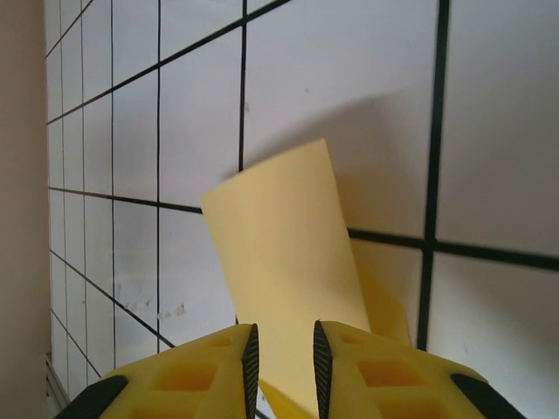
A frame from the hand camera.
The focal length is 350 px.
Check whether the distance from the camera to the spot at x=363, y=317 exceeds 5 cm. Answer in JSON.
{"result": true}
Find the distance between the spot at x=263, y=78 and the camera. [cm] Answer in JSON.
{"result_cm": 16.5}
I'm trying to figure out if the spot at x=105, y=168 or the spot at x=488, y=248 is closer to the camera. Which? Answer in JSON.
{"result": "spot at x=488, y=248"}
